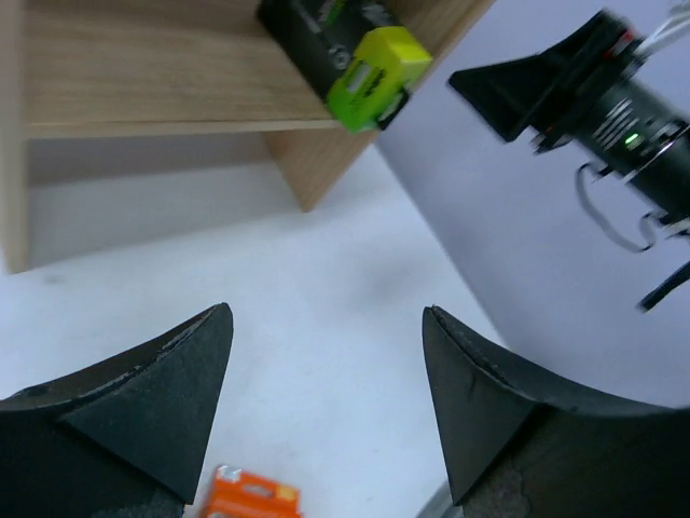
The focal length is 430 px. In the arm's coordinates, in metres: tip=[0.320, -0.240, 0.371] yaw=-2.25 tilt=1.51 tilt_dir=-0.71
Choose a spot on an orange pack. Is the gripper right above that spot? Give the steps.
Orange pack: pixel (240, 493)
Where the gripper would land: (143, 464)
Offset right in the image ≈ 0.095 m
Offset up in the image ≈ -0.019 m
Image right, in the arm's axes = (cos(yaw), sin(yaw)) = (cos(-2.25), sin(-2.25)) = (-0.628, -0.778)
Image up, in the arm's axes = (-sin(yaw), cos(yaw)) = (0.778, -0.628)
Move = offset right × image right + offset up × image up = 0.095 × (-0.628, -0.778) + (-0.019) × (0.778, -0.628) = (-0.074, -0.062) m
Goal = tip + move = (0.320, -0.240) + (-0.074, -0.062) = (0.246, -0.302) m
Distance to move = √((-0.074)² + (-0.062)²) = 0.097 m
Lined up (within 0.02 m)? 0.097 ≥ 0.02, so no
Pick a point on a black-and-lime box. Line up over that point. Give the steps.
Black-and-lime box: pixel (360, 59)
Where the gripper would land: (143, 464)
Offset right in the image ≈ 0.062 m
Offset up in the image ≈ 0.333 m
Image right, in the arm's axes = (cos(yaw), sin(yaw)) = (cos(-2.25), sin(-2.25)) = (-0.628, -0.778)
Image up, in the arm's axes = (-sin(yaw), cos(yaw)) = (0.778, -0.628)
Move = offset right × image right + offset up × image up = 0.062 × (-0.628, -0.778) + 0.333 × (0.778, -0.628) = (0.220, -0.257) m
Goal = tip + move = (0.320, -0.240) + (0.220, -0.257) = (0.540, -0.497) m
Distance to move = √(0.220² + (-0.257)²) = 0.338 m
Lined up before moving (within 0.02 m)? 0.338 ≥ 0.02, so no
